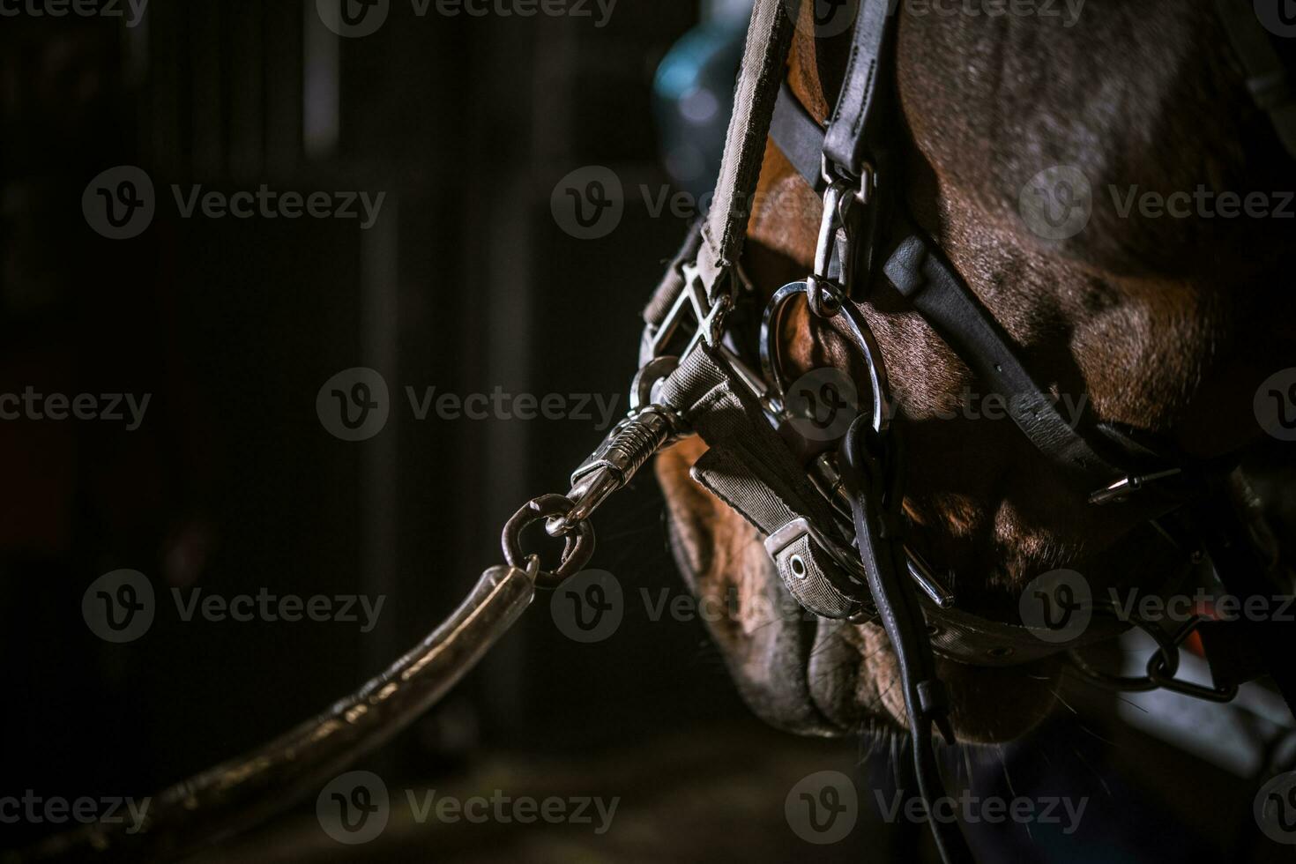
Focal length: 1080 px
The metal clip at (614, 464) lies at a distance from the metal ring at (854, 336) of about 13.8 cm.
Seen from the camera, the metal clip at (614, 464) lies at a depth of 52.7 cm.
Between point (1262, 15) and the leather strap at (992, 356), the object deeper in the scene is the leather strap at (992, 356).
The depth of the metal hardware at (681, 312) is 63.2 cm.
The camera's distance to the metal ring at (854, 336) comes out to 54.3 cm.
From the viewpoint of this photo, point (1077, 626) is 58.8 cm away.
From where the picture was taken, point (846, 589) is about 55.0 cm away.
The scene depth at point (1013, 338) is 51.2 cm.
